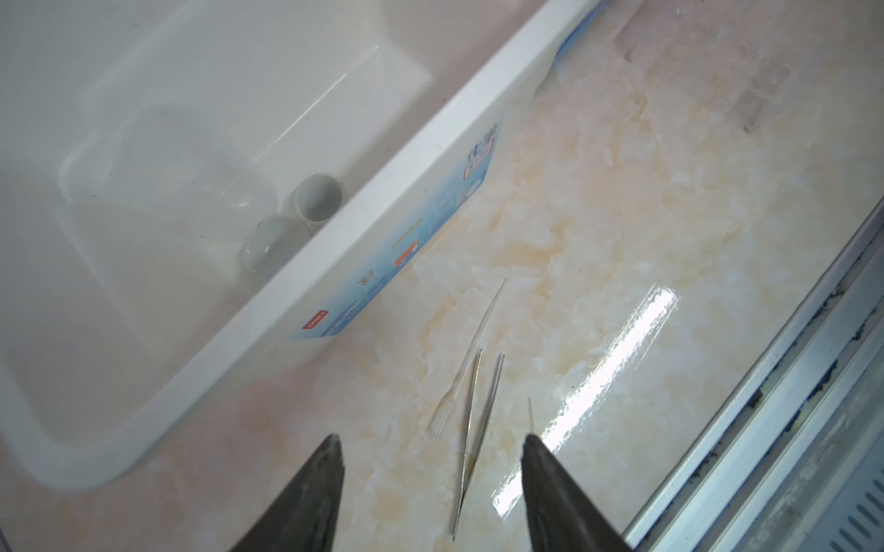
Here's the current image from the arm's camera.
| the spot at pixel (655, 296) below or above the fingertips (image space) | above |
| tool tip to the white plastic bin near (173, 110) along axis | 20.8 cm |
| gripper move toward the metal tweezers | right: 3.3 cm, then down: 16.1 cm, then forward: 10.2 cm |
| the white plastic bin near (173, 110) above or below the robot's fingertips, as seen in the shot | above |
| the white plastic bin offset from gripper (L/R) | left: 19.5 cm |
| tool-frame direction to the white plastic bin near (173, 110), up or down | up |
